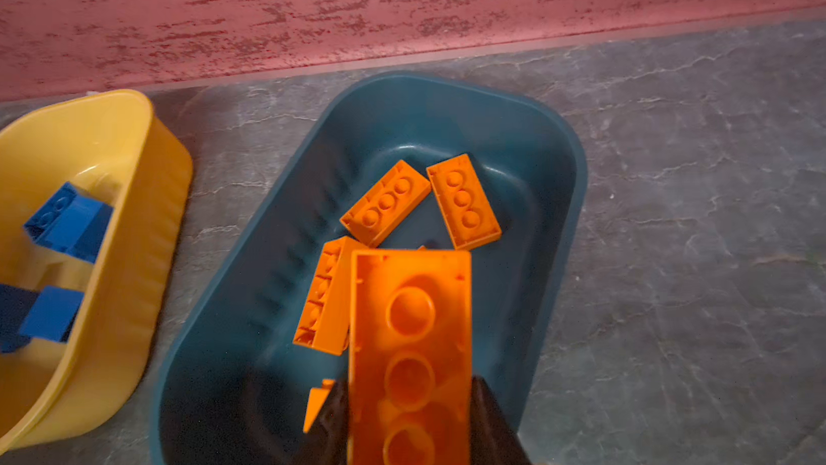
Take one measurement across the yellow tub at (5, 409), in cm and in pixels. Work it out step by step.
True size: about 24.8 cm
Edges: (57, 104), (57, 439)
Size in the image = 439 - 104 = 335 px
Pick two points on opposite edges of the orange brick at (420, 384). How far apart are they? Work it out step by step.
True size: about 2.8 cm
Edges: (349, 384), (469, 385)
Size in the image = sqrt((469 - 349)^2 + (385 - 384)^2) = 120 px
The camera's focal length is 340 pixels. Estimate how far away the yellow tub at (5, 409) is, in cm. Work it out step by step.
Depth = focal length * true size / size in the image = 340 * 24.8 / 335 = 25.2 cm
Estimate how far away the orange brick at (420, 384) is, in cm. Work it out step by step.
Depth = focal length * true size / size in the image = 340 * 2.8 / 120 = 7.9 cm
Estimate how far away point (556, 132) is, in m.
0.193
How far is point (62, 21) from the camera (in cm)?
35.5
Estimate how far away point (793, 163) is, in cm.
22.2
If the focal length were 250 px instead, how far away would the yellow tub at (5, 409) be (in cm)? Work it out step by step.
Depth = focal length * true size / size in the image = 250 * 24.8 / 335 = 18.5 cm
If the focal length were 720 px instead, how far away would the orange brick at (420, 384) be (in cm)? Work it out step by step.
Depth = focal length * true size / size in the image = 720 * 2.8 / 120 = 16.8 cm
